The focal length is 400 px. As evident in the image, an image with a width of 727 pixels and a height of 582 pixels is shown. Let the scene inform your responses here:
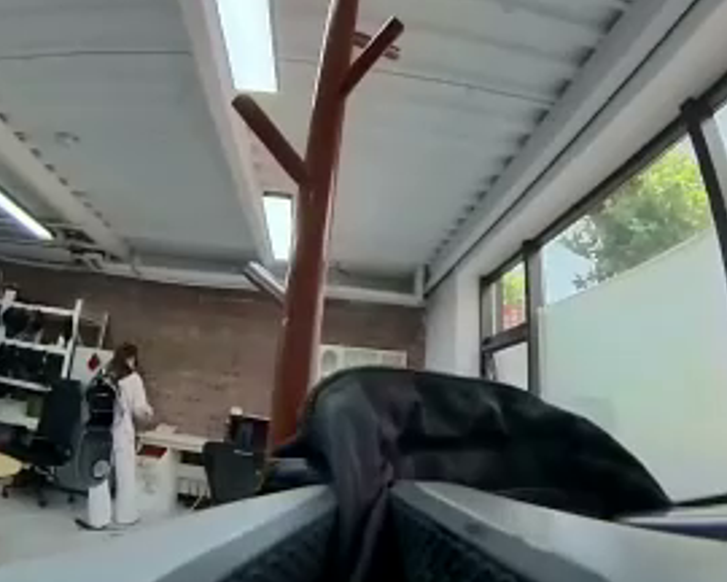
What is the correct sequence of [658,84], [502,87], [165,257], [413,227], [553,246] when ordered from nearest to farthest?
[658,84]
[502,87]
[553,246]
[413,227]
[165,257]

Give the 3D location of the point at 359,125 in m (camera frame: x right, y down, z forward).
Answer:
(-0.030, -1.062, 2.486)

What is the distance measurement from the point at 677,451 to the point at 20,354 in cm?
588.6

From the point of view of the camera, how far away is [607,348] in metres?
2.231

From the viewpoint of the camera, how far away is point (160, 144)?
2745 mm

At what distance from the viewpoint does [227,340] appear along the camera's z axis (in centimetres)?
467.9

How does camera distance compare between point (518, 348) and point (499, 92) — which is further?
point (518, 348)

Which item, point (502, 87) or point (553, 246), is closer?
point (502, 87)

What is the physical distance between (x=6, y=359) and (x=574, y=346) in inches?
223.75

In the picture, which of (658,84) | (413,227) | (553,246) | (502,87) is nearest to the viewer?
(658,84)

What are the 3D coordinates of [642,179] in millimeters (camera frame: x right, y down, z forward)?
(1631, -658, 2048)

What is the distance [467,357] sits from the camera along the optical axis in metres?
3.847

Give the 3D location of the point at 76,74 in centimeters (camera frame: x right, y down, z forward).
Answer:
(-176.7, -132.4, 202.9)

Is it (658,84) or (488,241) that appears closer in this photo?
(658,84)

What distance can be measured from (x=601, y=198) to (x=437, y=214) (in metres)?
1.477

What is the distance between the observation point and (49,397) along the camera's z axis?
11.832 feet

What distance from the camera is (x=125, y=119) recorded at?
2.473m

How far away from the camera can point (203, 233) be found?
4.212 m

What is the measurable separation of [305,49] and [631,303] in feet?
7.473

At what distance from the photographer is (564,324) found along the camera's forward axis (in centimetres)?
268.8

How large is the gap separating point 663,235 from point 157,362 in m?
4.939

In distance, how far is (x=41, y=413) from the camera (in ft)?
11.629

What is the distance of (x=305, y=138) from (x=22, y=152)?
7.901 ft
